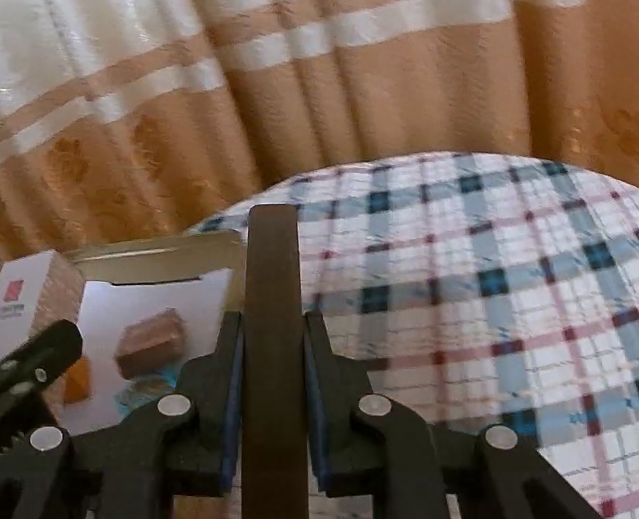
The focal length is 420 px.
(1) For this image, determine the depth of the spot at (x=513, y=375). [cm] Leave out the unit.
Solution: 21.3
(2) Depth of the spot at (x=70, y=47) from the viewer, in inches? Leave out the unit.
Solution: 14.9
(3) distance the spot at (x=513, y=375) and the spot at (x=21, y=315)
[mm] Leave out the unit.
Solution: 246
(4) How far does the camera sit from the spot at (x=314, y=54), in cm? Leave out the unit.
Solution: 39.1
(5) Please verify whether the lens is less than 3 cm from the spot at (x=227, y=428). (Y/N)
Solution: N.
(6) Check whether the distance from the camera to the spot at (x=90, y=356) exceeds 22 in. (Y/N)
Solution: N.
